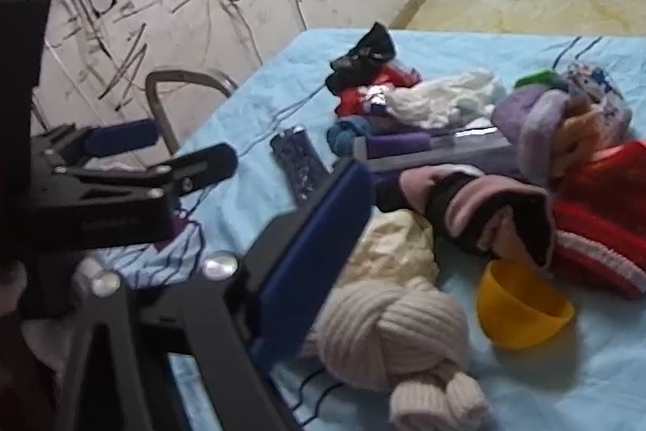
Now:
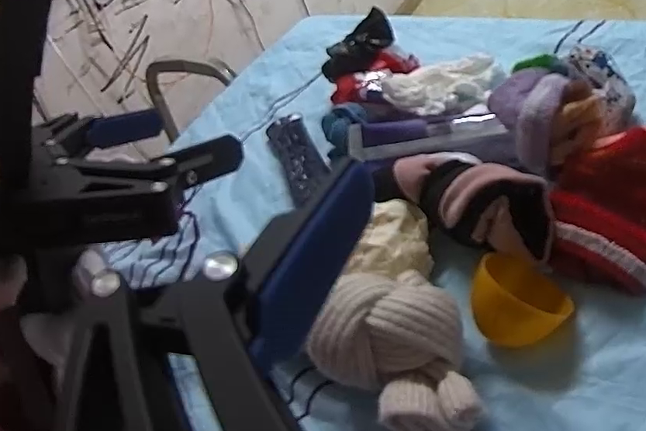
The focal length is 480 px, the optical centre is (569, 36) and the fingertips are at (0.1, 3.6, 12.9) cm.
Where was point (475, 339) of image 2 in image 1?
[480, 342]
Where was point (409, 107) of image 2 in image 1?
[413, 121]
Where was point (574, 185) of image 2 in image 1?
[574, 196]
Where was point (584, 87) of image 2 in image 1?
[583, 102]
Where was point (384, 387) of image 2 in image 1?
[394, 388]
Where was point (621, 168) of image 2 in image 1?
[618, 179]
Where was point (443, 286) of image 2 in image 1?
[449, 291]
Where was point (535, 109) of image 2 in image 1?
[537, 124]
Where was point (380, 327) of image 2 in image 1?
[391, 330]
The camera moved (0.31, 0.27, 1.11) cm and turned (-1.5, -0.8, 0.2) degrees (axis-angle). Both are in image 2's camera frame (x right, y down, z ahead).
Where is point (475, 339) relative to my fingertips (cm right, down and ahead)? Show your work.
Same point in image 1: (480, 342)
Lens distortion: too large to triangulate
Estimated depth: about 17.4 cm
Right of the camera: about -4.1 cm
Down from the camera: about 13.1 cm
From the fingertips = (right, down, depth) - fingertips = (-4.1, 13.1, 17.4) - (0.1, 3.6, 12.9) = (-4.2, 9.5, 4.5) cm
Between the fingers? no
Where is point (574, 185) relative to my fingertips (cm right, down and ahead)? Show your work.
Same point in image 1: (574, 196)
Lens distortion: small
Without the rotation = (574, 196) rotated by (1.5, 0.8, -0.2) degrees = (581, 182)
Disparity in x = 581 - 574 = 7 px, too small to triangulate
Estimated depth: about 19.9 cm
Right of the camera: about 0.2 cm
Down from the camera: about 6.4 cm
From the fingertips = (right, down, depth) - fingertips = (0.2, 6.4, 19.9) - (0.1, 3.6, 12.9) = (0.1, 2.8, 7.0) cm
Between the fingers? no
